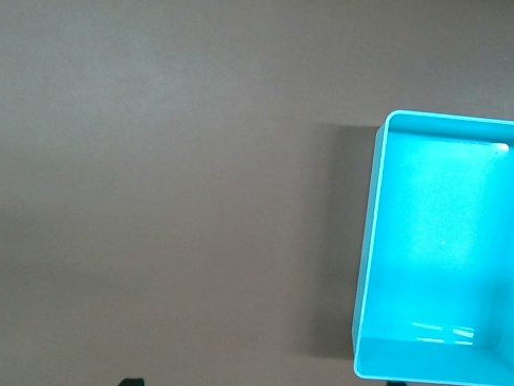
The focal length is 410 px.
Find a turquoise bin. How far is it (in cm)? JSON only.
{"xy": [478, 199], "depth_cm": 56.3}
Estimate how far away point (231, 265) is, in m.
0.582
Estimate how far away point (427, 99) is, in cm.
53.9
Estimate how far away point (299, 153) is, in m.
0.552
